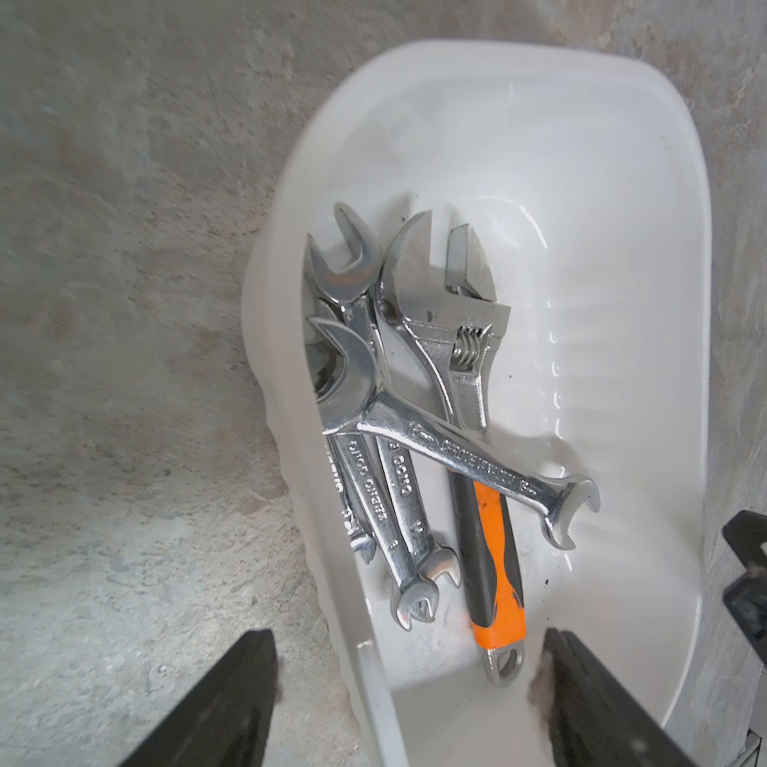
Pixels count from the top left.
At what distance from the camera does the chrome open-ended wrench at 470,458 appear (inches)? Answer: 6.4 in
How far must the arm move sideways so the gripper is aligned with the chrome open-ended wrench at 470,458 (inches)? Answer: right by 0.8 in
